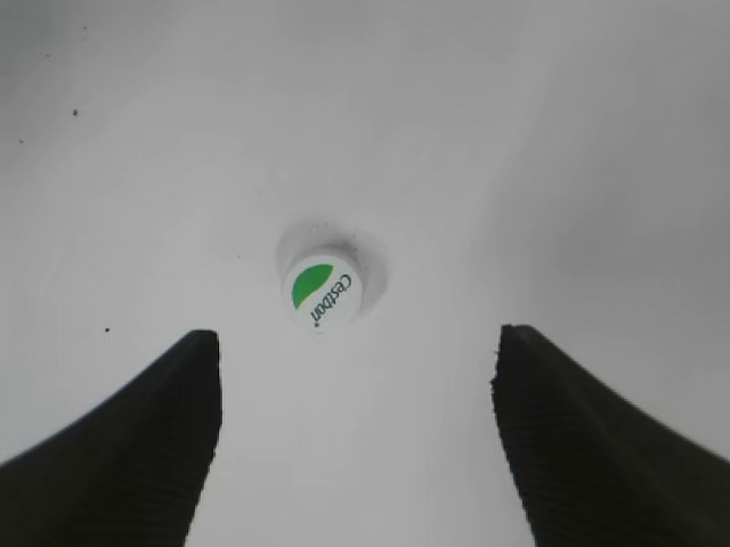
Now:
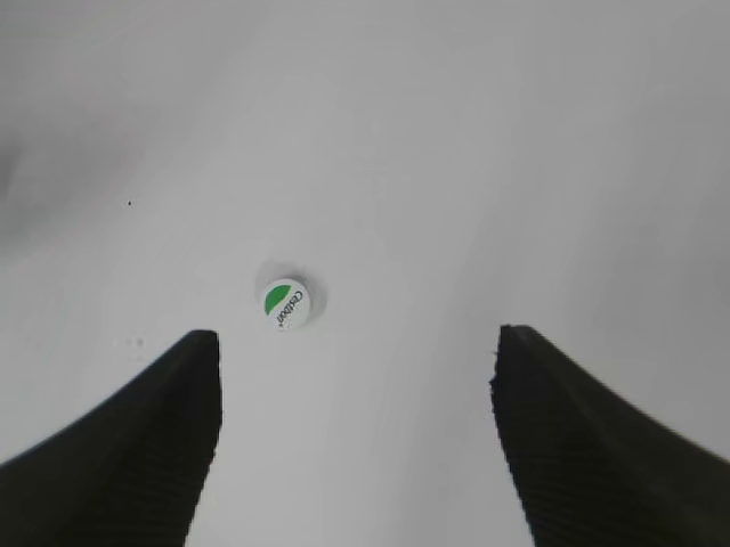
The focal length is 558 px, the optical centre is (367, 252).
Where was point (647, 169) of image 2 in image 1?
out of view
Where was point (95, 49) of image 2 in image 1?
out of view
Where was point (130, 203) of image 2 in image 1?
[71, 117]
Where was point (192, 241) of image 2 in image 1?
[175, 184]
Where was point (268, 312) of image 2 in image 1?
[298, 305]
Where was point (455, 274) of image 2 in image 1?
[596, 252]
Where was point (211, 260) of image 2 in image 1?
[207, 216]
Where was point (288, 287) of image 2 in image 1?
[329, 268]
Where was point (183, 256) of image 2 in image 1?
[162, 209]
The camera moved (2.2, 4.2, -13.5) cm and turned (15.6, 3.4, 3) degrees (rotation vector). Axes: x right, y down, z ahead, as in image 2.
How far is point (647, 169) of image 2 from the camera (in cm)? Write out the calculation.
Match in image 1: out of view, so can't triangulate
Estimated depth ≈ 36.7 cm
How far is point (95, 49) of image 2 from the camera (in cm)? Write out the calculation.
Match in image 1: out of view, so can't triangulate
Estimated depth ≈ 33.7 cm
